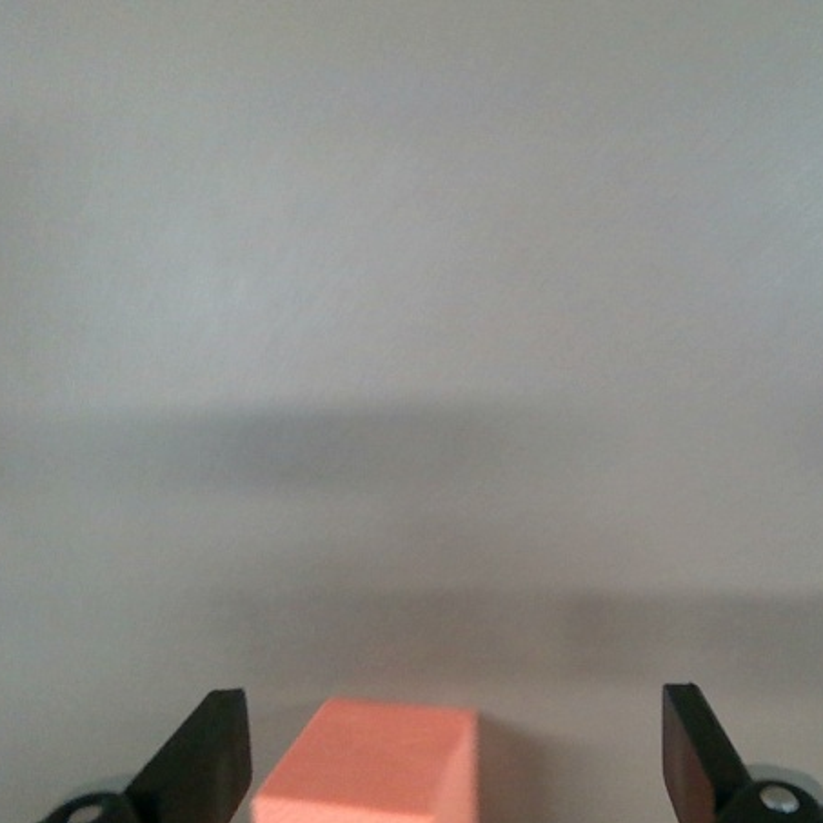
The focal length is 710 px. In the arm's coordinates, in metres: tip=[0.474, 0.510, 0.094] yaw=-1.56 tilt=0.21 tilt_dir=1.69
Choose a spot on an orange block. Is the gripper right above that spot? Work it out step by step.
Orange block: at (364, 789)
Going straight down, the gripper lands at: (525, 565)
Gap right in the image ~ -0.045 m
Gap up in the image ~ -0.060 m
Image right, in the arm's axes = (cos(yaw), sin(yaw)) = (cos(-1.56), sin(-1.56)) = (0.011, -1.000)
Image up, in the arm's axes = (-sin(yaw), cos(yaw)) = (1.000, 0.011)
Move = gap right * image right + gap up * image up = -0.045 * (0.011, -1.000) + (-0.060) * (1.000, 0.011) = (-0.060, 0.044) m
Goal = tip + move = (0.474, 0.510) + (-0.060, 0.044) = (0.414, 0.554) m
Length of the move = sqrt((-0.060)**2 + 0.044**2) = 0.074 m
Lined up (within 0.02 m)? 0.074 >= 0.02, so no
